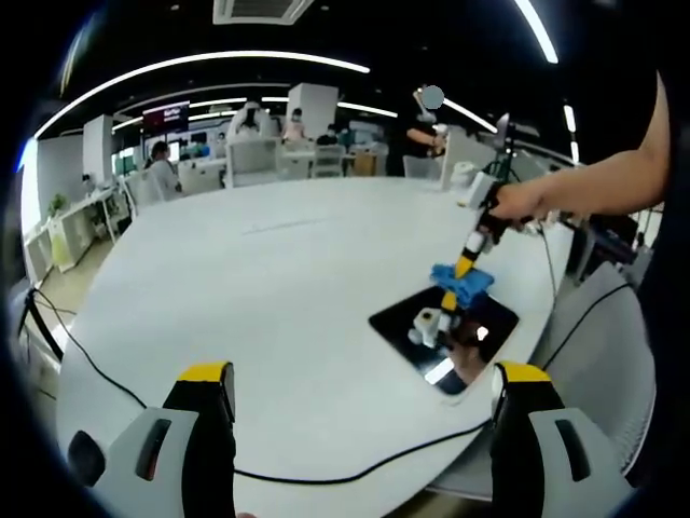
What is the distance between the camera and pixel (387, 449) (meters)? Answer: 0.16 m from the camera.
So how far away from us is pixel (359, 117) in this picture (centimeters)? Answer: Around 437 cm.
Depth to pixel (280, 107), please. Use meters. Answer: The depth is 4.05 m.
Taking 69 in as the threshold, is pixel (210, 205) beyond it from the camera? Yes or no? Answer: no
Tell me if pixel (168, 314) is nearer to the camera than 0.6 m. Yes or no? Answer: yes
